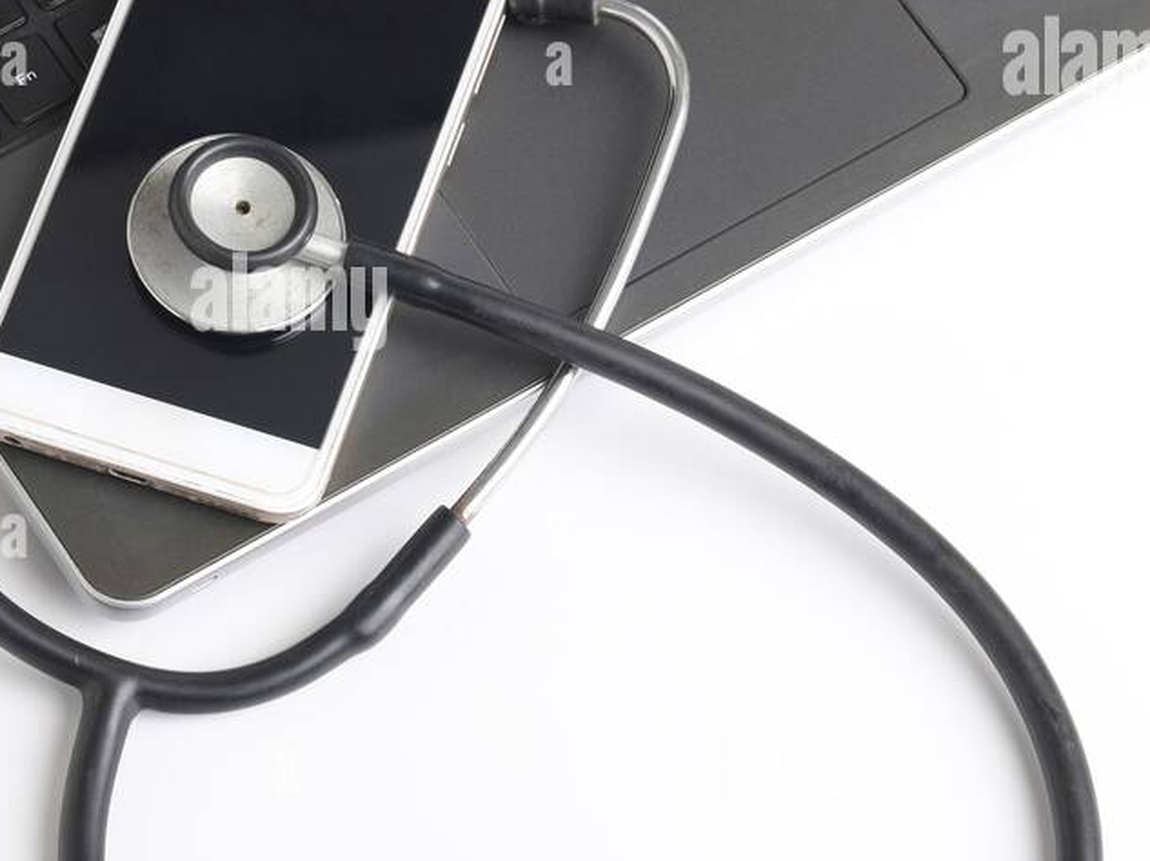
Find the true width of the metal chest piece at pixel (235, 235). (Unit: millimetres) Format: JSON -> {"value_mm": 43}
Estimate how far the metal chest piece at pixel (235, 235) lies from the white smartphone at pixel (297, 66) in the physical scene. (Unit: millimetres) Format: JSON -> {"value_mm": 49}
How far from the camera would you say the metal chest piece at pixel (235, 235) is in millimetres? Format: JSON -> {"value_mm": 666}
